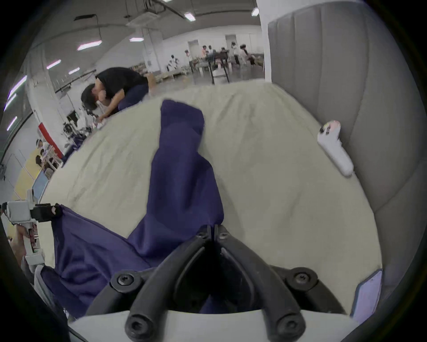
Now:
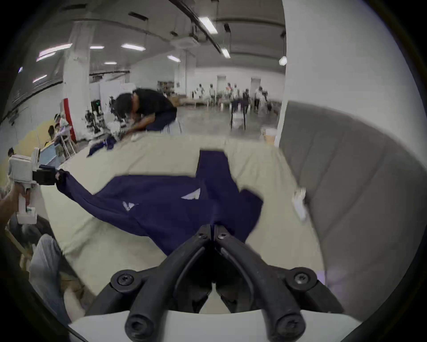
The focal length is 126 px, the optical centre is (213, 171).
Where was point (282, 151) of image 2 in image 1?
[280, 86]
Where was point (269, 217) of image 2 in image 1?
[293, 176]
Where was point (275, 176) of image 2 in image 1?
[280, 110]
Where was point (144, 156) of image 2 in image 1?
[105, 139]
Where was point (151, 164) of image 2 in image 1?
[108, 145]
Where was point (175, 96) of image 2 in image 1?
[149, 75]
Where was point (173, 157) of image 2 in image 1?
[133, 126]
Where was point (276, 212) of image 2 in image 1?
[303, 163]
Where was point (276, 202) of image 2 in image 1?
[296, 146]
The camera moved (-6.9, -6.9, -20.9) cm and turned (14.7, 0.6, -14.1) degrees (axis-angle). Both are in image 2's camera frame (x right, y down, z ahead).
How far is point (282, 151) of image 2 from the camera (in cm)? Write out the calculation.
Same point in image 1: (280, 86)
Lens distortion: too large to triangulate
Depth ≈ 78.5 cm
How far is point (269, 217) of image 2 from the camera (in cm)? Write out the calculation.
Same point in image 1: (293, 176)
Lens distortion: too large to triangulate
Depth ≈ 37.8 cm
